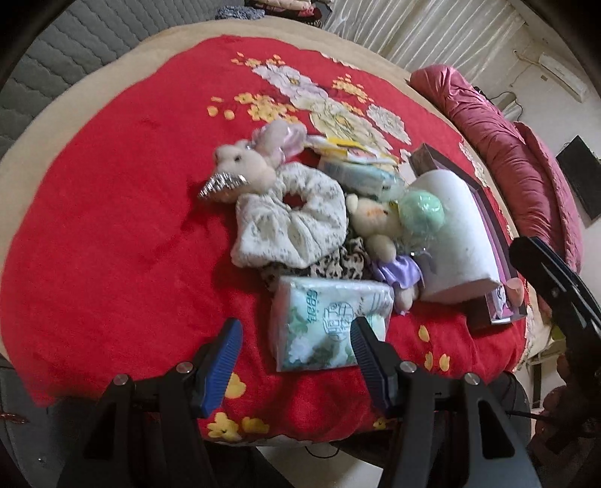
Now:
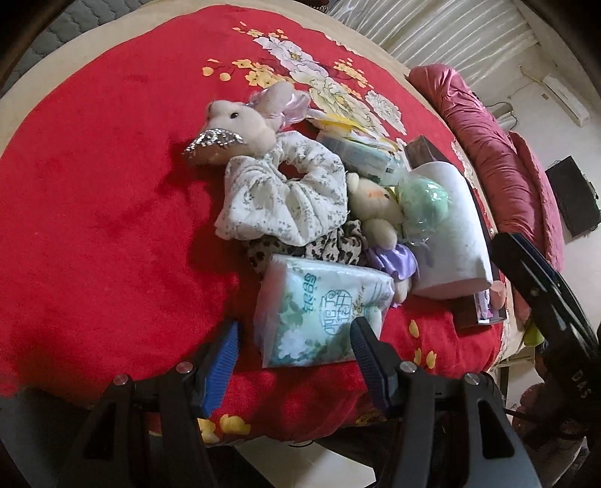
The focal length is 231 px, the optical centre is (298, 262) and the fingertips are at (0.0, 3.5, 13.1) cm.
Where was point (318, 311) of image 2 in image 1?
[321, 321]
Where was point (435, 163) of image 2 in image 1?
[433, 172]
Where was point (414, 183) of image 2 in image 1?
[408, 198]
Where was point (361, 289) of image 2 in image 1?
[361, 299]
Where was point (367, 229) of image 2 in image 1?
[369, 245]
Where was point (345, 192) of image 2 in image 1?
[343, 215]
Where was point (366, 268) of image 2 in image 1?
[365, 281]
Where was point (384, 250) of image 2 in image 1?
[384, 263]
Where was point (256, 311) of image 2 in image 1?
[269, 324]
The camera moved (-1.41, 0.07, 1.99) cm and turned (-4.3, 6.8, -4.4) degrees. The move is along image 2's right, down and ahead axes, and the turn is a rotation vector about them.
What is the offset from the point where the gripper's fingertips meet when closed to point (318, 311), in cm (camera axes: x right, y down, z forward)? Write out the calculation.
Same point in image 1: (321, 321)
Lens distortion: small
With the camera's turn undone = (321, 321) rotated by (4.3, -6.8, 4.4) degrees = (290, 303)
Parallax in x = 290 - 318 = -28 px
Pixels from centre = 290 - 298 = -8 px
Depth = (focal length × move right - pixels from centre × move ahead) / parallax = (231 × (-1.41) - (-8) × 1.99) / (-28) = (-325.71 - (-15.92)) / (-28) = -309.79 / (-28) = 11.1 cm
Right of the camera = (x - centre x) × depth / focal length = (318 - 298) × 11.1 / 231 = 1.0 cm
Down from the camera = (y - centre y) × depth / focal length = (311 - 262) × 11.1 / 231 = 2.4 cm
Offset = (right, down, depth) - fingertips = (1.0, 2.4, 11.1) - (0.0, 3.5, 13.1) = (1.0, -1.1, -2.0) cm
Would the fingertips close on that exact spot? maybe
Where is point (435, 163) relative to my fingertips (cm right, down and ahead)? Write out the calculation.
Same point in image 1: (433, 172)
Lens distortion: too large to triangulate
Depth by eye ≈ 18.5 cm
Right of the camera ≈ 13.7 cm
Down from the camera ≈ -9.9 cm
Offset = (right, down, depth) - fingertips = (13.7, -9.9, 18.5) - (0.0, 3.5, 13.1) = (13.7, -13.4, 5.4) cm
Would the fingertips close on that exact spot? no
